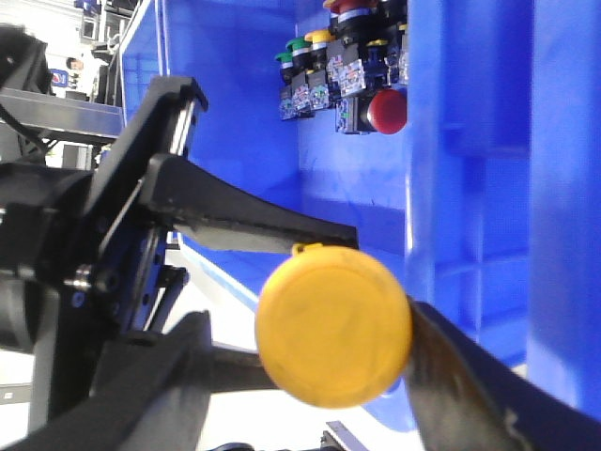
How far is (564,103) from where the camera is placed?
0.365 ft

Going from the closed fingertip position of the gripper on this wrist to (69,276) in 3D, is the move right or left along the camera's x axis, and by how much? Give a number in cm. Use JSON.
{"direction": "left", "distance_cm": 7.0}

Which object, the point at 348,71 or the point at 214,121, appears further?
the point at 214,121

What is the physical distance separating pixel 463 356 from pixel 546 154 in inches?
2.36

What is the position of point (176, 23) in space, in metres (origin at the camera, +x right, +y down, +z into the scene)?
(-0.142, -0.214, 0.514)

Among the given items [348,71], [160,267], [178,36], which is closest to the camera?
[160,267]

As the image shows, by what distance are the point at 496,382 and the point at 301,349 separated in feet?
0.132

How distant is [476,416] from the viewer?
0.269ft

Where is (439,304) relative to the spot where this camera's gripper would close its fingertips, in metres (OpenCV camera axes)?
(0.046, -0.001, 0.043)

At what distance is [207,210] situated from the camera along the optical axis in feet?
0.479

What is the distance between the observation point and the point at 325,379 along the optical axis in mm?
101

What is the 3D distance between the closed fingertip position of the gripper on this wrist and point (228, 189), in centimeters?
5.7

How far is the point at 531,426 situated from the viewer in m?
0.066

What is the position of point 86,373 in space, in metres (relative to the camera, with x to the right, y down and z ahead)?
(-0.070, 0.051, 0.150)

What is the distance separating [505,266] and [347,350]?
0.100m

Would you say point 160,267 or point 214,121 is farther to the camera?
point 214,121

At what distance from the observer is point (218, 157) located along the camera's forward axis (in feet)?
1.796

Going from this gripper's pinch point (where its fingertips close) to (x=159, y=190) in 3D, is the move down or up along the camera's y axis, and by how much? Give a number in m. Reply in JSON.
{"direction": "up", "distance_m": 0.040}

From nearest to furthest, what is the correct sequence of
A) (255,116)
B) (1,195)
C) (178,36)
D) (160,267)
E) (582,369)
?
(582,369) → (1,195) → (160,267) → (178,36) → (255,116)

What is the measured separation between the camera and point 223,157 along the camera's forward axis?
55.0cm

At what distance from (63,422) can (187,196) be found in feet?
0.276

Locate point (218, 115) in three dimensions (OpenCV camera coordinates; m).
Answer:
(-0.101, -0.119, 0.543)

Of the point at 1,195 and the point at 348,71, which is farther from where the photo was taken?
the point at 348,71

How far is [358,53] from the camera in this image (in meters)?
0.372

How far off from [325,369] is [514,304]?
0.108m

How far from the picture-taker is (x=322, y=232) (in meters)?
0.152

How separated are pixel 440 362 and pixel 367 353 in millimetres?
15
